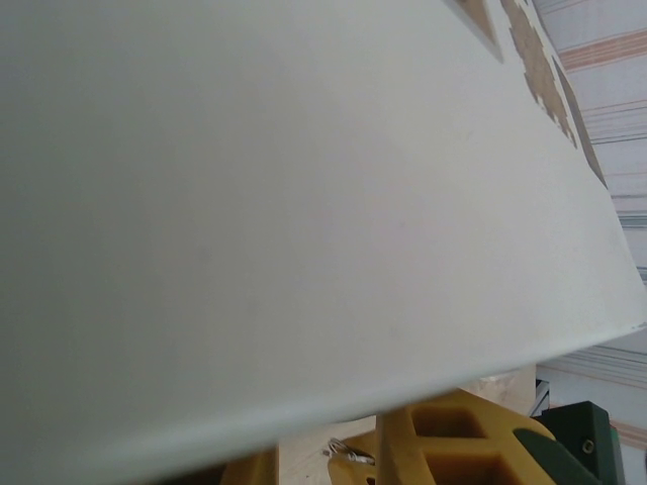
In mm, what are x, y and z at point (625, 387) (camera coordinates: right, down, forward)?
(425, 205, 542)

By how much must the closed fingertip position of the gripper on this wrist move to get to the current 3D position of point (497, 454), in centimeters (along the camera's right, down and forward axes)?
(2.5, -0.4, -3.8)

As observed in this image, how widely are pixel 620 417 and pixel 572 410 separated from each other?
0.54 m

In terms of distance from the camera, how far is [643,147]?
19.81 inches

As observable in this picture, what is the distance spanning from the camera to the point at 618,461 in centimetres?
14.5

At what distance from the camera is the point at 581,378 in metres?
0.57

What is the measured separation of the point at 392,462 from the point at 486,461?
0.043 feet

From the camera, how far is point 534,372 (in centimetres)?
55.0

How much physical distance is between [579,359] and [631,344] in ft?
0.22

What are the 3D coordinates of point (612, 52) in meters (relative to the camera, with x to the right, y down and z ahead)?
(0.386, -0.248, 0.514)

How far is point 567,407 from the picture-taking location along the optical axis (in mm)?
159

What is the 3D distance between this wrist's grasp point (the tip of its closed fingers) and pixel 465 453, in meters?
0.04

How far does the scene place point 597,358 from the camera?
0.56 m

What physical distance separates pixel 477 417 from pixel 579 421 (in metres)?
0.12

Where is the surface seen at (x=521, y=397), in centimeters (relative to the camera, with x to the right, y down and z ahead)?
(26.2, 20.5, 50.8)

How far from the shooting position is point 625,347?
0.54 meters

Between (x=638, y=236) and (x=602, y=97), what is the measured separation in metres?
0.19

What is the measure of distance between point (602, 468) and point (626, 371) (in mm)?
526

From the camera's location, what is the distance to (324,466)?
8.51 inches

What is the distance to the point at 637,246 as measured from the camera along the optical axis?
20.36 inches
